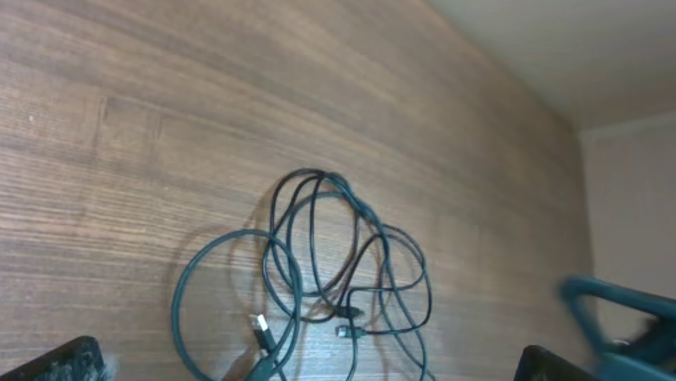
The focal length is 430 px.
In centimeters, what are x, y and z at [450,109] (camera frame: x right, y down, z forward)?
(15.0, -10.7, 59.1)

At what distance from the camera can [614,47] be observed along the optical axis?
70.3cm

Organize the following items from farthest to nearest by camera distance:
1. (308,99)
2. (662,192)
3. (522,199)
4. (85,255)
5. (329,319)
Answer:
1. (662,192)
2. (522,199)
3. (308,99)
4. (329,319)
5. (85,255)

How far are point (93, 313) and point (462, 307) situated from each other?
41.8cm

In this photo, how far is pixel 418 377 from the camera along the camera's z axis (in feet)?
1.471

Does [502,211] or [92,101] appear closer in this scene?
[92,101]

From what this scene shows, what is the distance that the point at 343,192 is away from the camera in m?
0.416

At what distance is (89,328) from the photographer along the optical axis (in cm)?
24.3

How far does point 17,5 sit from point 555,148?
85.9 centimetres

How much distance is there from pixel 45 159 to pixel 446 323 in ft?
1.404

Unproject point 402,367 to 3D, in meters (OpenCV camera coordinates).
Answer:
(0.065, 0.180, 0.434)

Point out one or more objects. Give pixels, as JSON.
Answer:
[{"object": "cables", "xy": [316, 283]}]

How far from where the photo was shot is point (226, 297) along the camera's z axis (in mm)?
310

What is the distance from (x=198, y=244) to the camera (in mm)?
302

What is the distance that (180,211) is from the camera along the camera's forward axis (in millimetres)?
297

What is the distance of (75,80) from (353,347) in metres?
0.305

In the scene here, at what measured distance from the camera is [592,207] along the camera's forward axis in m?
0.947

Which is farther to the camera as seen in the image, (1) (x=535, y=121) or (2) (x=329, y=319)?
(1) (x=535, y=121)
